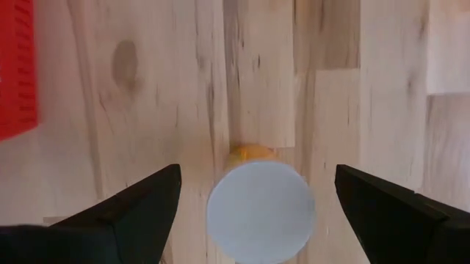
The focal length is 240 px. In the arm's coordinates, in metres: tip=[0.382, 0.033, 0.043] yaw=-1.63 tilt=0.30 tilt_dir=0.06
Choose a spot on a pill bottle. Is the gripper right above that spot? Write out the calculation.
Pill bottle: pixel (261, 210)
Spot straight below the gripper: (262, 172)
Error right in the image ≈ -0.001 m
Error up in the image ≈ -0.011 m
Image right, in the arm's axes = (cos(yaw), sin(yaw)) = (cos(-1.63), sin(-1.63)) = (-0.059, -0.998)
Image up, in the arm's axes = (-sin(yaw), cos(yaw)) = (0.998, -0.059)
Move = error right * image right + error up * image up = -0.001 * (-0.059, -0.998) + (-0.011) * (0.998, -0.059) = (-0.011, 0.002) m
Goal = tip + move = (0.382, 0.033) + (-0.011, 0.002) = (0.371, 0.035) m
Distance to move = sqrt((-0.011)^2 + 0.002^2) = 0.011 m
Lined up (within 0.02 m)? 0.011 < 0.02, so yes
